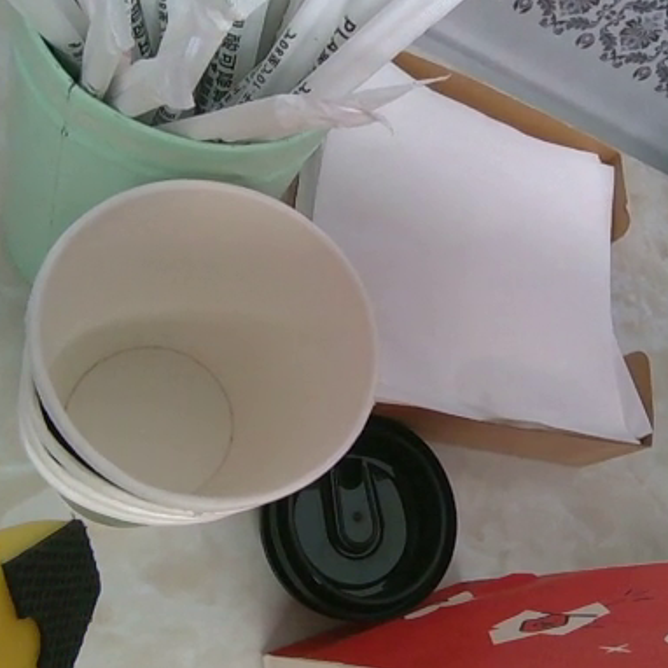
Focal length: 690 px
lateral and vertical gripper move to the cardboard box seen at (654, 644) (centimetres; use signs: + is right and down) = [5.6, 7.9]
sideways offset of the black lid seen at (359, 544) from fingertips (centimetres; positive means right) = -3.3
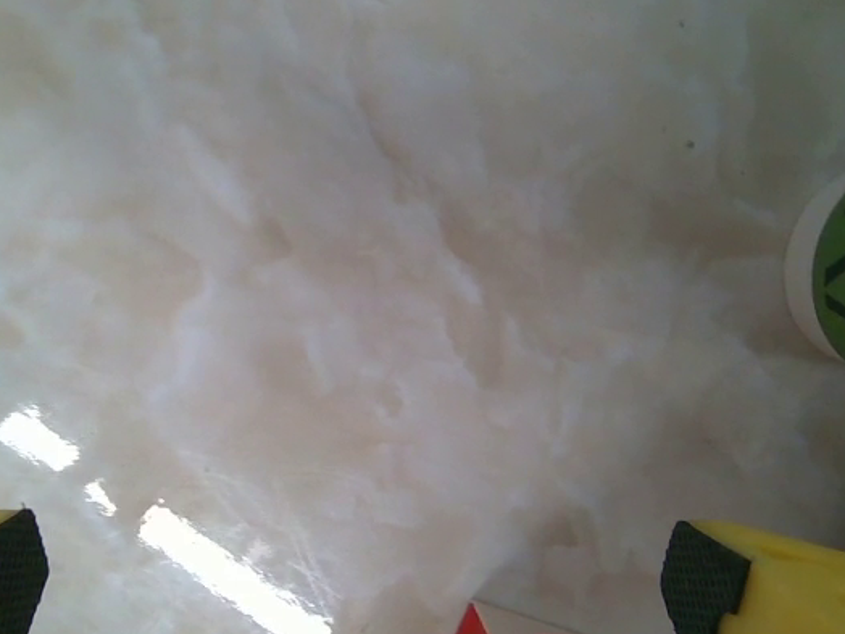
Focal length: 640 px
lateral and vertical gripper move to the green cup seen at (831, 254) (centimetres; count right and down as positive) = [12.3, -1.5]
